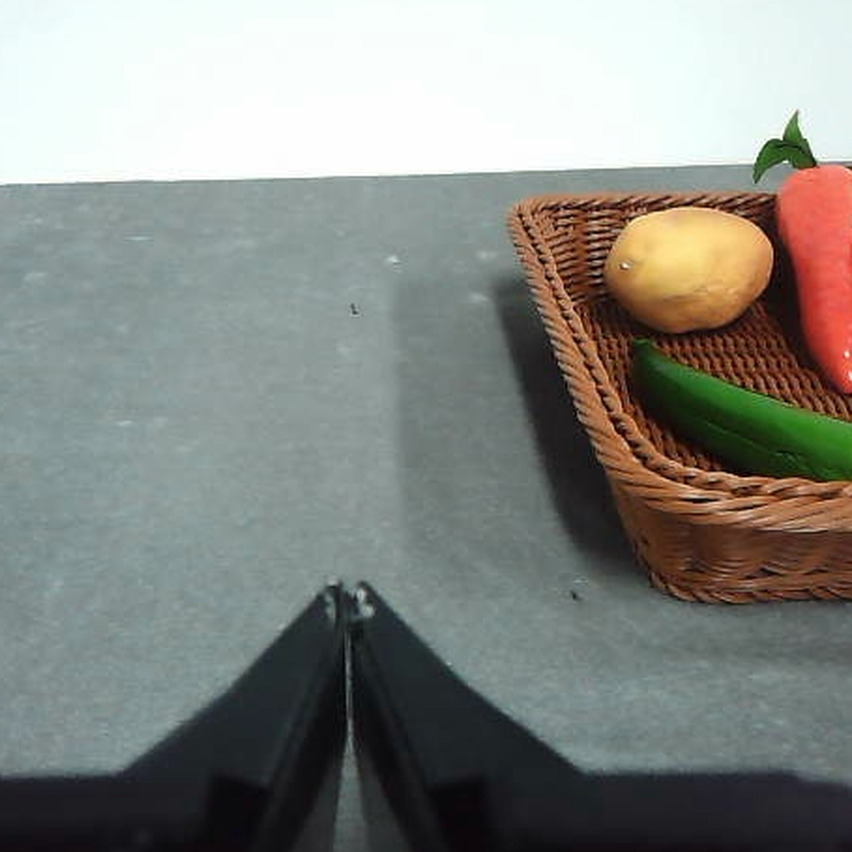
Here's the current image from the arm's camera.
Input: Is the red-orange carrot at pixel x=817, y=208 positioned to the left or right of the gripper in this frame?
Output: right
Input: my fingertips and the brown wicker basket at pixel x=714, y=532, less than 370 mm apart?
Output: yes
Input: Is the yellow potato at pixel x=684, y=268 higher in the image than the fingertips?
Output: yes
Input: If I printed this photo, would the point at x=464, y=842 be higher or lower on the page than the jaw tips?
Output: lower
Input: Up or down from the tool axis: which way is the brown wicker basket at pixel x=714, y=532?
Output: down
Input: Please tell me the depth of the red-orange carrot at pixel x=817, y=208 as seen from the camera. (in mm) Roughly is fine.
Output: 429
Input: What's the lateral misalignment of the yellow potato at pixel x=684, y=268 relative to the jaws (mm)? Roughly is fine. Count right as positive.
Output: 158
